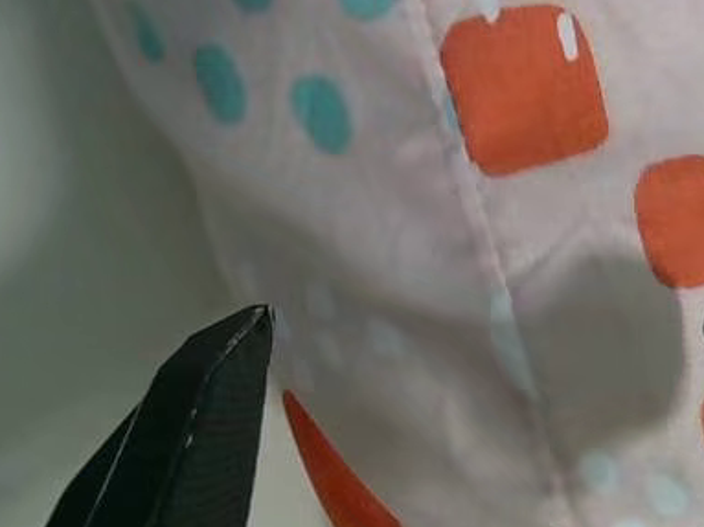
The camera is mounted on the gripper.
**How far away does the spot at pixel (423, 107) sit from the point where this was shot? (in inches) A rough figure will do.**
Roughly 4 in.

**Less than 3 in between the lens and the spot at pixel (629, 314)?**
no

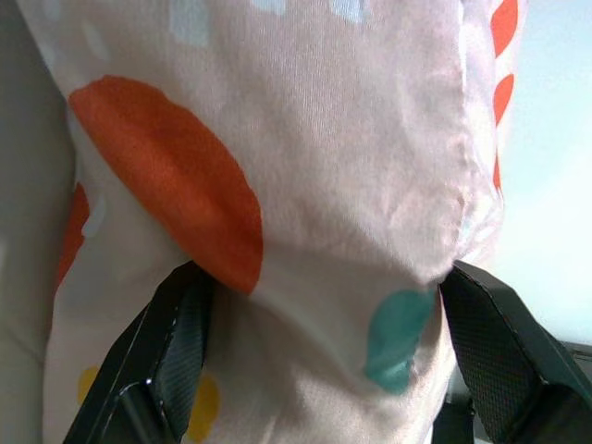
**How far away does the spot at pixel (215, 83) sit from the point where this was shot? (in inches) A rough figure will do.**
Roughly 3 in.

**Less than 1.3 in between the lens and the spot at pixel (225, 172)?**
no

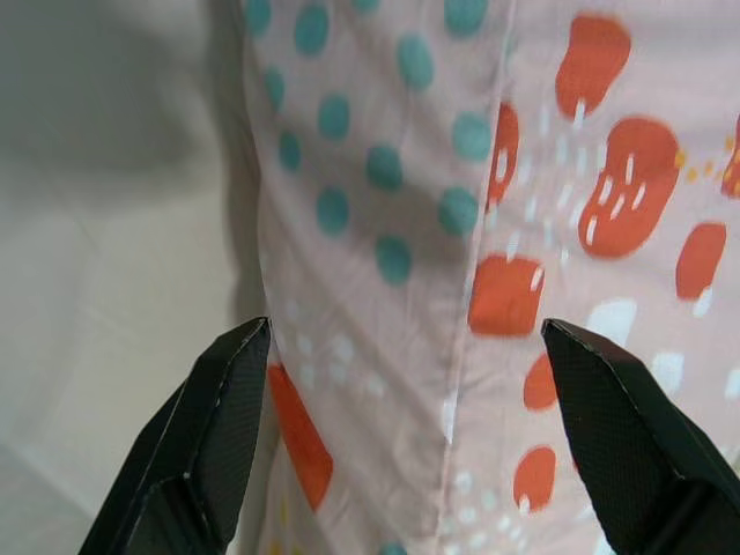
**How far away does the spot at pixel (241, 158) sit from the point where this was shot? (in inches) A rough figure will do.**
Roughly 7 in.

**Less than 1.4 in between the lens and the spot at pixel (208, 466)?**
no

